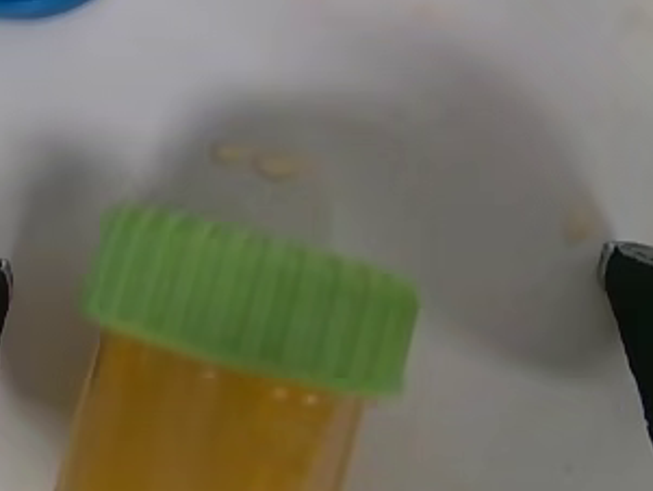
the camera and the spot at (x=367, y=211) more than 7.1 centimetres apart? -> yes
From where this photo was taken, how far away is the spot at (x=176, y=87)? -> I'd estimate 10.8 centimetres.
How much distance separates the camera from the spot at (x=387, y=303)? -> It's about 8.9 centimetres away.
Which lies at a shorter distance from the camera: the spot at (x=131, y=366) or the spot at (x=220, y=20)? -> the spot at (x=131, y=366)
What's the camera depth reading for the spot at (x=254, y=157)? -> 10.8 centimetres from the camera.
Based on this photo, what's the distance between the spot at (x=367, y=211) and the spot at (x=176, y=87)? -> Roughly 2.9 centimetres in a straight line.
